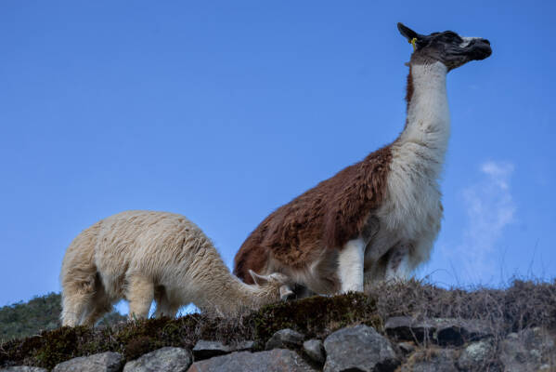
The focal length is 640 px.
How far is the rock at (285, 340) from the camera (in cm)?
483.2
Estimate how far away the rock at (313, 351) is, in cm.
464.8
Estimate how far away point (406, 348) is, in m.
4.453
